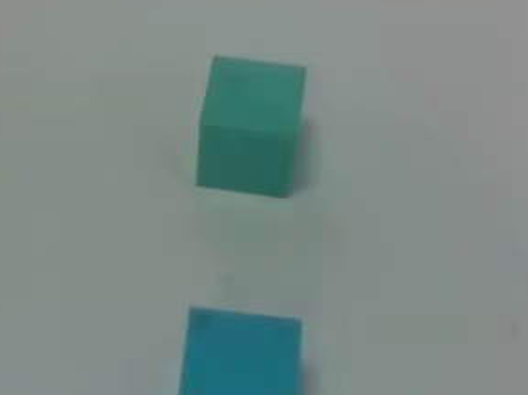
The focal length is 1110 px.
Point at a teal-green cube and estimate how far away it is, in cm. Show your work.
Location: (250, 121)
Edges: (243, 191), (257, 62)
Size in pixels = sqrt((257 - 243)**2 + (191 - 62)**2) = 130 px
True size ~ 5.6 cm
Depth = focal length * true size / size in pixels = 1110 * 5.6 / 130 = 47.8 cm
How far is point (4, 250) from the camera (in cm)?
46.7
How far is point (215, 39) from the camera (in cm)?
55.6
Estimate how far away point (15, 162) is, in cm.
50.0
